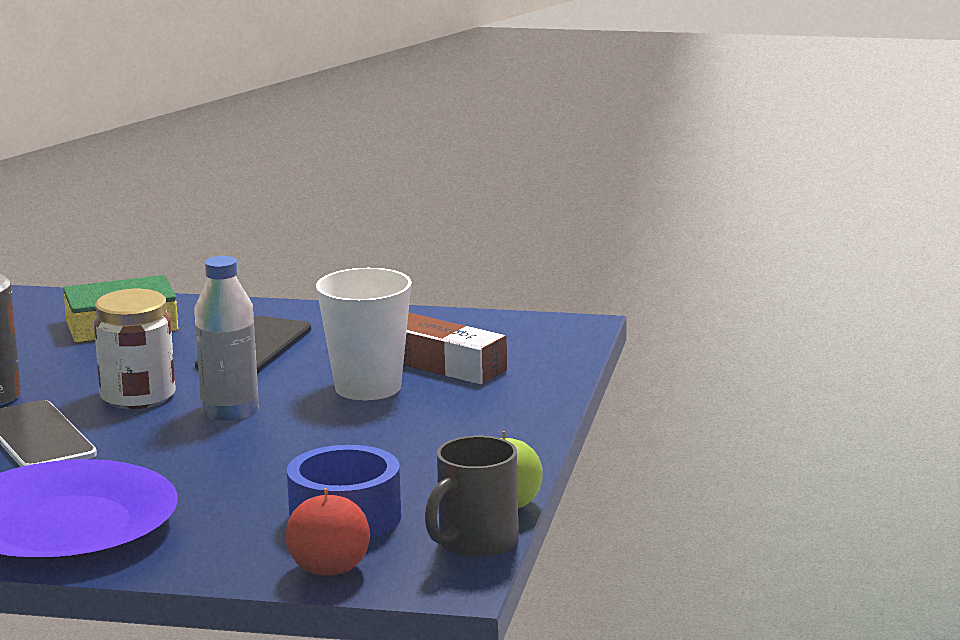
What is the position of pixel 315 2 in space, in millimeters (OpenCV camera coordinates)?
(-416, -802, 6279)

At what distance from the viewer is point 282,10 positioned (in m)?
6.20

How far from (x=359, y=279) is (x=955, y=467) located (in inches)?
70.33

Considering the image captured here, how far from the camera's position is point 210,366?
2.35m

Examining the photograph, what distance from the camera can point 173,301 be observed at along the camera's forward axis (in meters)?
2.58

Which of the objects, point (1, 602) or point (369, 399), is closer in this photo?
point (1, 602)

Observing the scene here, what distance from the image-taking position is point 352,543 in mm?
2027

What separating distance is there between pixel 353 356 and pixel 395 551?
1.102 feet

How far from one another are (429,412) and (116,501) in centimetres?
33.6

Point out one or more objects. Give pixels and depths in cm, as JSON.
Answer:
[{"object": "mug", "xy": [475, 497], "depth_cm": 206.2}]

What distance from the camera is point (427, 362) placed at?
97.20 inches

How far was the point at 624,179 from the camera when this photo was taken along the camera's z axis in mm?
5432

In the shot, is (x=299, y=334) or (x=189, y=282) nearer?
(x=299, y=334)

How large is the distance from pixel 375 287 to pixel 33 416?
0.35 m

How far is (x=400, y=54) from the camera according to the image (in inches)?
255.20

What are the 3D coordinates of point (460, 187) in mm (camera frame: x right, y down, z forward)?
(-42, -288, 5405)

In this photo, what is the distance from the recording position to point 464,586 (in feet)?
6.66
